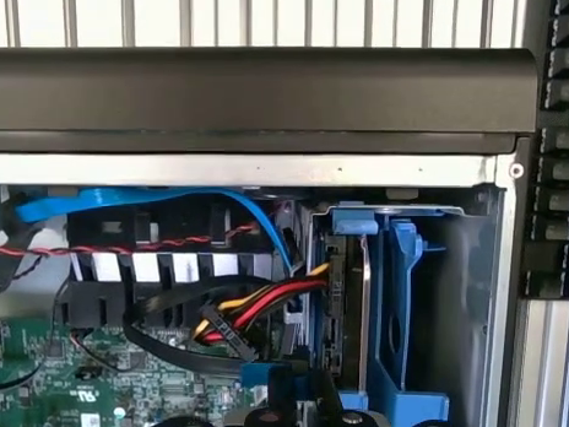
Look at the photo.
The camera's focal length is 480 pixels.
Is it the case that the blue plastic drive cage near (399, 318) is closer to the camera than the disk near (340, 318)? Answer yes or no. No
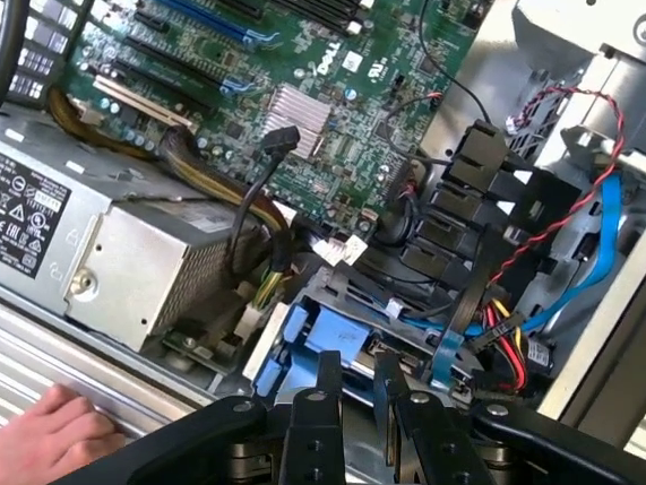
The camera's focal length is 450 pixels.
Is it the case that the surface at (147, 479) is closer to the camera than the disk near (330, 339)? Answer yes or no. Yes
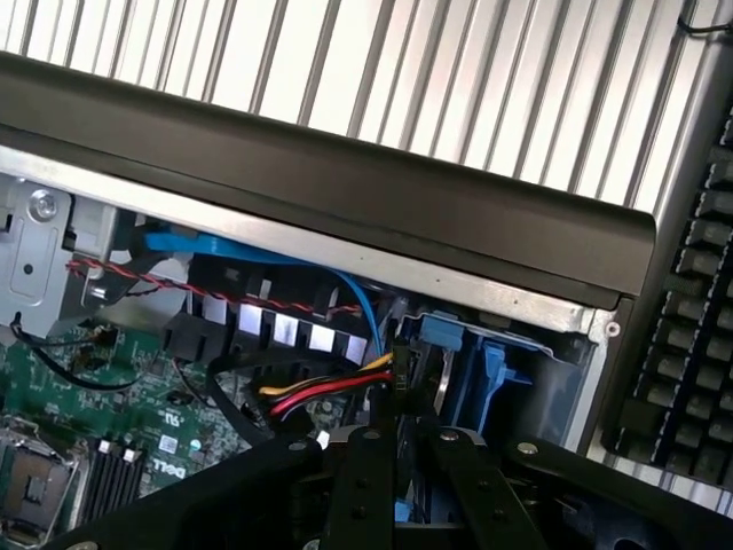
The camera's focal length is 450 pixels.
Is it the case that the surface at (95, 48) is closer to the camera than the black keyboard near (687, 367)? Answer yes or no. No
